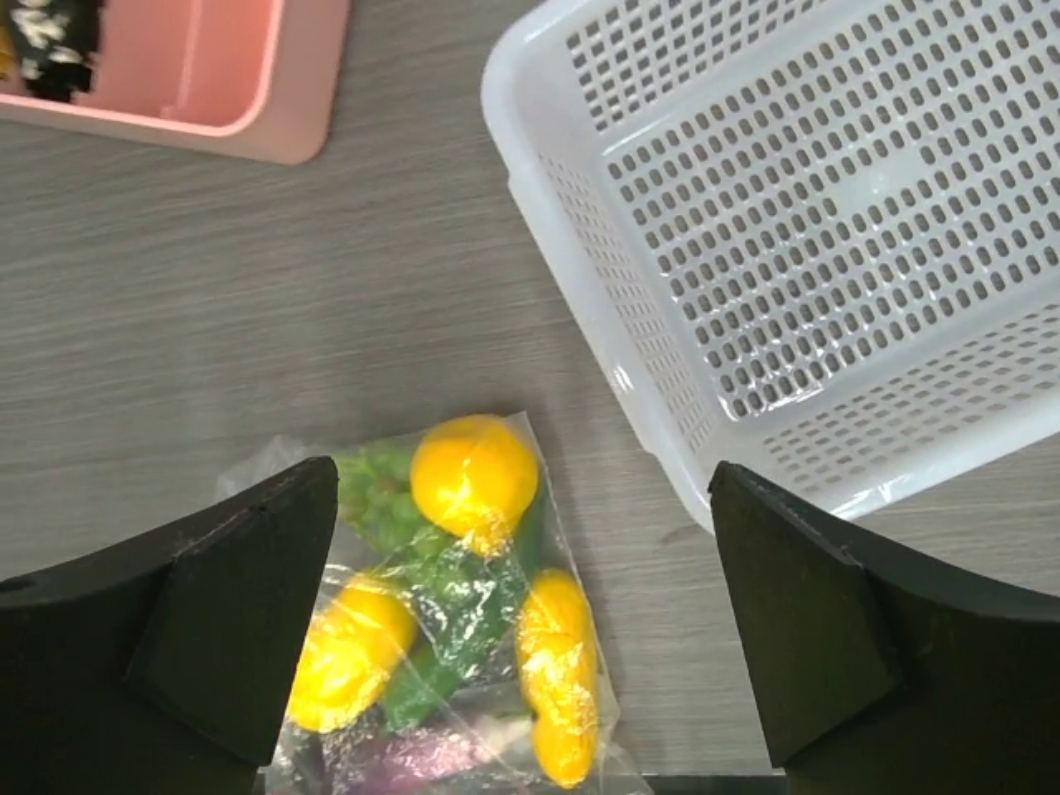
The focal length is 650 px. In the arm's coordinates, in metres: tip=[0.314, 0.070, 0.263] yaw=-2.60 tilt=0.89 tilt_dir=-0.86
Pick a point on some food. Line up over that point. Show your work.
Food: at (554, 630)
Spot straight below the gripper: (610, 428)
Offset right in the picture ≈ -0.027 m
Offset up in the picture ≈ -0.110 m
Picture right, in the arm's axes = (cos(yaw), sin(yaw)) = (cos(-2.60), sin(-2.60)) = (-0.857, -0.516)
Picture up, in the arm's axes = (-sin(yaw), cos(yaw)) = (0.516, -0.857)
Move = offset right × picture right + offset up × picture up = -0.027 × (-0.857, -0.516) + (-0.110) × (0.516, -0.857) = (-0.034, 0.108) m
Target = tip + move = (0.314, 0.070) + (-0.034, 0.108) = (0.280, 0.178) m
Length of the move = √((-0.034)² + 0.108²) = 0.113 m
Lined up to begin with (within 0.02 m)? 0.113 ≥ 0.02, so no
